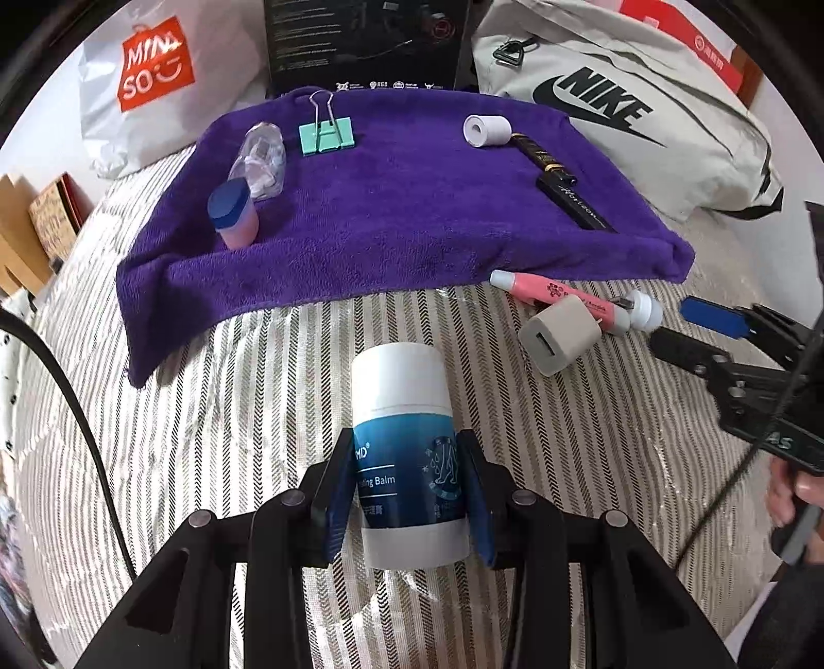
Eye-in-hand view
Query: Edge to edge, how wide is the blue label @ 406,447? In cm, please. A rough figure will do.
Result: Around 3 centimetres, I'd say.
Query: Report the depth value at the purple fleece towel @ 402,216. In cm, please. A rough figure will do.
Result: Looks like 18 centimetres.
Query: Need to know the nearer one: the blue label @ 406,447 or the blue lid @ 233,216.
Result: The blue label.
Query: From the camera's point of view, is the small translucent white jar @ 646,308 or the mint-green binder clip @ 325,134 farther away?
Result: Farther: the mint-green binder clip
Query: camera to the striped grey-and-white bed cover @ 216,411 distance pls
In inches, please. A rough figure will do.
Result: I'd estimate 5 inches.
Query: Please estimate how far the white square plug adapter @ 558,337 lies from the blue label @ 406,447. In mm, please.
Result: Straight line: 81 millimetres.
